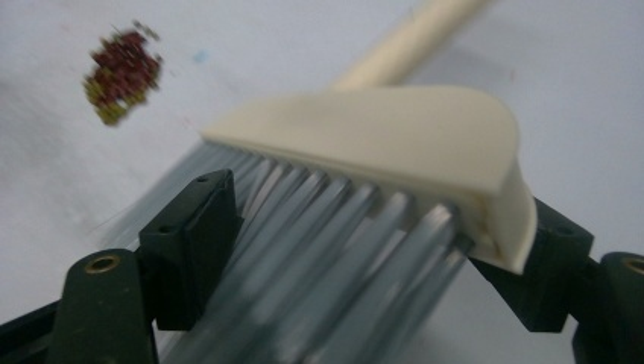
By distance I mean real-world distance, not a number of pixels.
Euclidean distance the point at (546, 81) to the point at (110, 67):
0.29 metres
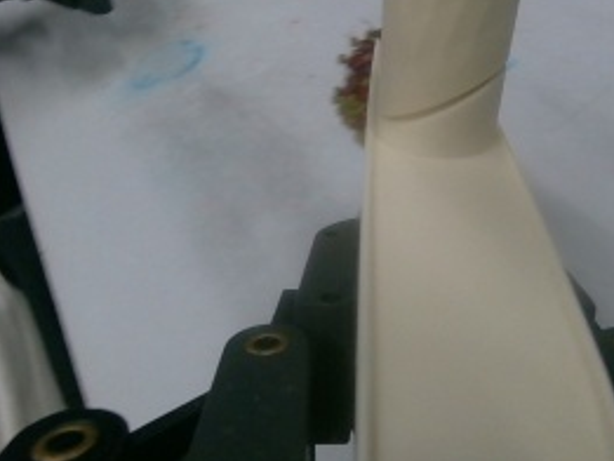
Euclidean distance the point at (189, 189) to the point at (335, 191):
0.08 metres
